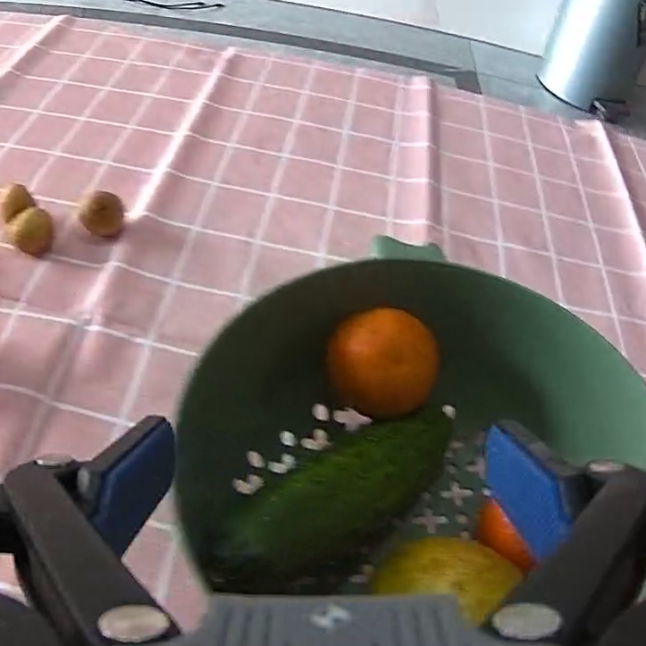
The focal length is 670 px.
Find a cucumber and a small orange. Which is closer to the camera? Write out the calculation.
Cucumber: at (314, 518), depth ≈ 21.5 cm
Small orange: at (379, 353), depth ≈ 27.2 cm
Comparison: 21.5 < 27.2
Answer: cucumber
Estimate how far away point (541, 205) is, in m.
0.488
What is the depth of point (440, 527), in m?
0.289
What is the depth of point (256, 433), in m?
0.281
